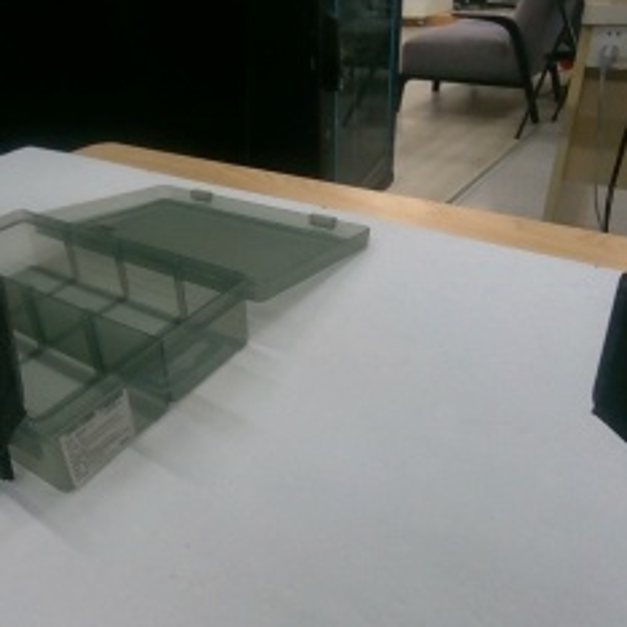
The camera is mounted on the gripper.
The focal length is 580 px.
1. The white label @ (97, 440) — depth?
About 23.9 centimeters.
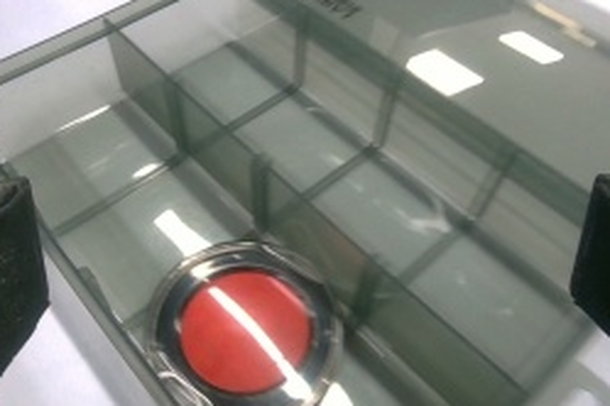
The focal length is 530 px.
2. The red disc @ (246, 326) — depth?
About 17.2 centimeters.
